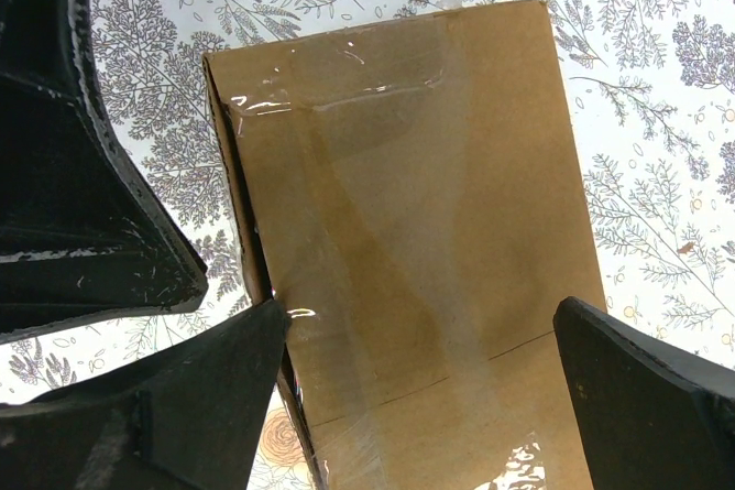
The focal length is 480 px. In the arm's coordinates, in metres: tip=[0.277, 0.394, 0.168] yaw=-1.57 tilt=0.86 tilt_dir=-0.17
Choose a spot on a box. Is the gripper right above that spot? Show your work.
Box: pixel (395, 132)
Where the gripper would land: (416, 305)
Gap right in the picture ≈ -0.006 m
Gap up in the picture ≈ 0.055 m
Picture right, in the arm's axes = (cos(yaw), sin(yaw)) = (cos(-1.57), sin(-1.57)) = (0.001, -1.000)
Picture up, in the arm's axes = (-sin(yaw), cos(yaw)) = (1.000, 0.001)
Move = gap right × picture right + gap up × picture up = -0.006 × (0.001, -1.000) + 0.055 × (1.000, 0.001) = (0.055, 0.006) m
Goal = tip + move = (0.277, 0.394) + (0.055, 0.006) = (0.332, 0.400) m
Distance to move = √(0.055² + 0.006²) = 0.055 m
Lined up (within 0.02 m)? 0.055 ≥ 0.02, so no
